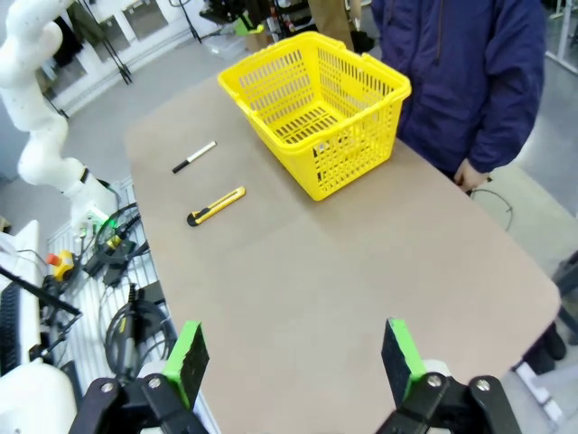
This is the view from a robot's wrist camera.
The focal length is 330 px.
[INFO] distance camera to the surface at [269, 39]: 2617 mm.
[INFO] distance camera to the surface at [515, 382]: 1006 mm.
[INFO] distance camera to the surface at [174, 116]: 986 mm.
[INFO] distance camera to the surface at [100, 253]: 890 mm.
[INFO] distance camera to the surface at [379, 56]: 2444 mm.
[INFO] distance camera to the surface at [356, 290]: 529 mm.
